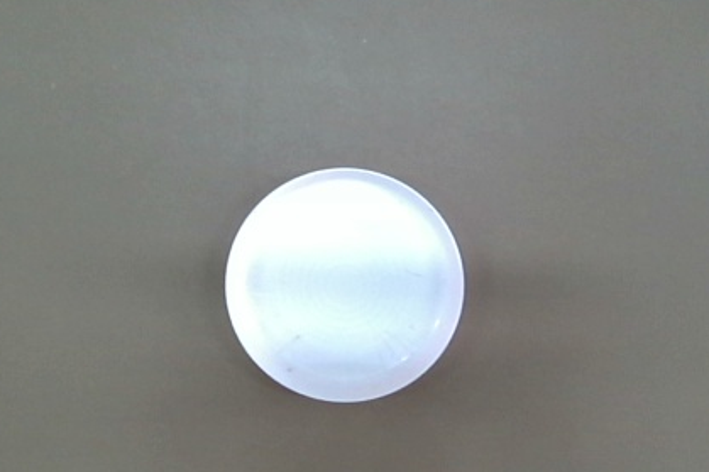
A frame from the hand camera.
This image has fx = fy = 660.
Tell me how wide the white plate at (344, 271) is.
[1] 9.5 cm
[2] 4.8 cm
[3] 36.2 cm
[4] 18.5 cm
[4] 18.5 cm

